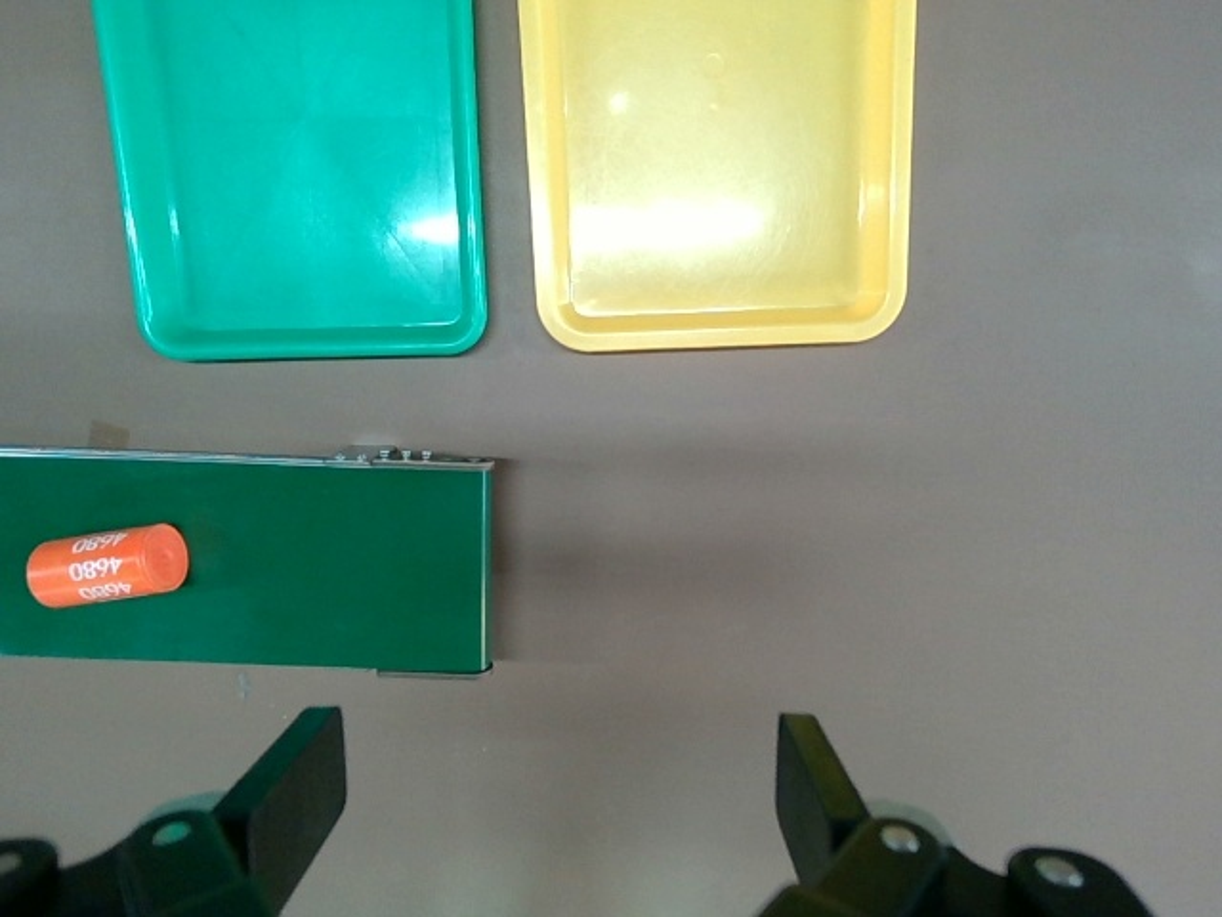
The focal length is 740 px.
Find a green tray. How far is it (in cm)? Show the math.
Pixel: (294, 134)
Endpoints: (119, 181), (478, 172)
Size in the image = √((478 − 119)² + (181 − 172)²) = 359 px
Physical size ≈ 25.0 cm
Distance = focal length × physical size ÷ size in the image = 740 × 25.0 ÷ 359 = 51.5 cm
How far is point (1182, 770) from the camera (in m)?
0.626
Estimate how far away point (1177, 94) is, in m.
0.525
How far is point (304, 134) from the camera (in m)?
0.529
